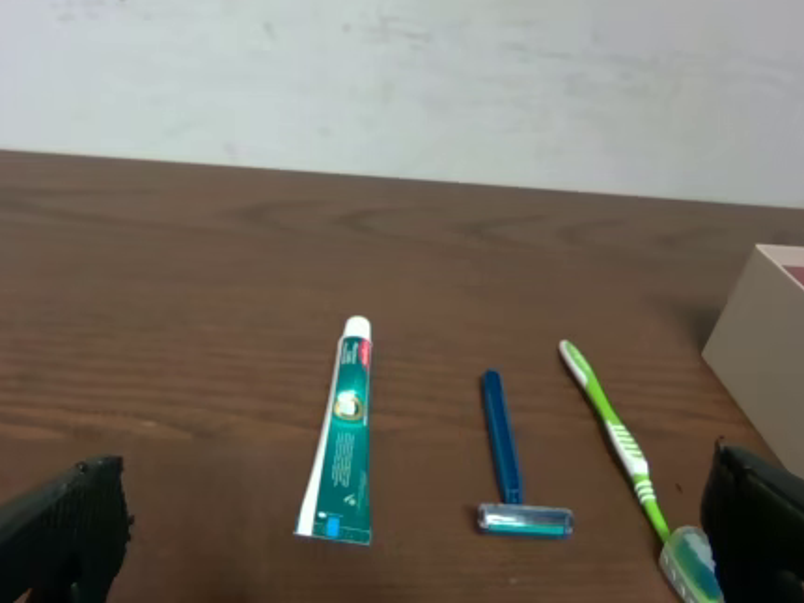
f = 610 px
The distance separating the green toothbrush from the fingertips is 9.1 inches.
